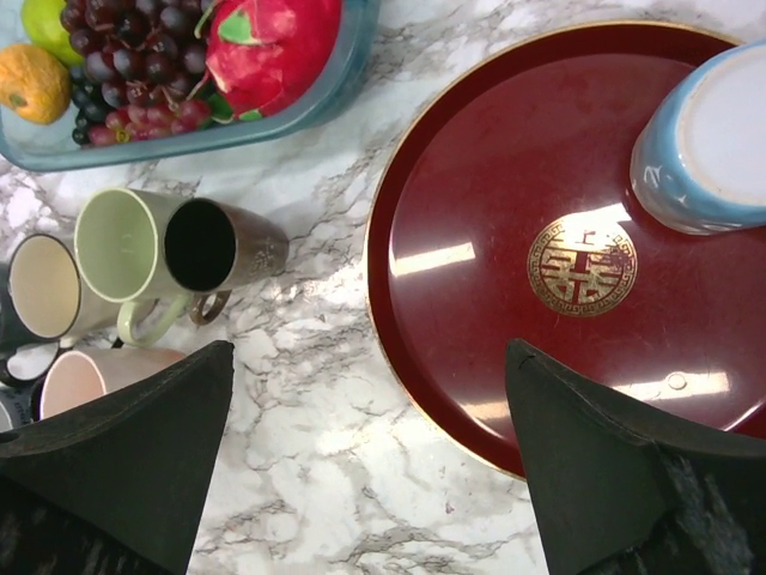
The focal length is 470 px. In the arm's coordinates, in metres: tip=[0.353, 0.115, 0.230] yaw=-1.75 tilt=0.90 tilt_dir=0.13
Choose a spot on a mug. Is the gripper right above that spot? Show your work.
Mug: at (706, 144)
Spot straight below the gripper: (479, 308)
Error right in the picture ≈ 0.122 m
Error up in the picture ≈ 0.084 m
Picture right, in the arm's axes = (cos(yaw), sin(yaw)) = (cos(-1.75), sin(-1.75)) = (-0.178, -0.984)
Picture up, in the arm's axes = (-sin(yaw), cos(yaw)) = (0.984, -0.178)
Move = error right × picture right + error up × picture up = 0.122 × (-0.178, -0.984) + 0.084 × (0.984, -0.178) = (0.061, -0.135) m
Goal = tip + move = (0.353, 0.115) + (0.061, -0.135) = (0.414, -0.020) m
Length of the move = √(0.061² + (-0.135)²) = 0.148 m
Lined up (within 0.02 m)? 0.148 ≥ 0.02, so no
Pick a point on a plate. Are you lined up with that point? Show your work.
Plate: at (479, 216)
Spot straight below the gripper: (479, 308)
Error right in the picture ≈ 0.001 m
Error up in the picture ≈ 0.067 m
Picture right, in the arm's axes = (cos(yaw), sin(yaw)) = (cos(-1.75), sin(-1.75)) = (-0.178, -0.984)
Picture up, in the arm's axes = (-sin(yaw), cos(yaw)) = (0.984, -0.178)
Move = error right × picture right + error up × picture up = 0.001 × (-0.178, -0.984) + 0.067 × (0.984, -0.178) = (0.066, -0.013) m
Goal = tip + move = (0.353, 0.115) + (0.066, -0.013) = (0.419, 0.102) m
Length of the move = √(0.066² + (-0.013)²) = 0.067 m
Lined up (within 0.02 m)? 0.067 ≥ 0.02, so no
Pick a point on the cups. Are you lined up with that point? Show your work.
Cups: at (121, 246)
Spot straight below the gripper: (479, 308)
Error right in the picture ≈ -0.294 m
Error up in the picture ≈ 0.052 m
Picture right, in the arm's axes = (cos(yaw), sin(yaw)) = (cos(-1.75), sin(-1.75)) = (-0.178, -0.984)
Picture up, in the arm's axes = (-sin(yaw), cos(yaw)) = (0.984, -0.178)
Move = error right × picture right + error up × picture up = -0.294 × (-0.178, -0.984) + 0.052 × (0.984, -0.178) = (0.103, 0.280) m
Goal = tip + move = (0.353, 0.115) + (0.103, 0.280) = (0.456, 0.395) m
Length of the move = √(0.103² + 0.280²) = 0.298 m
Lined up (within 0.02 m)? 0.298 ≥ 0.02, so no
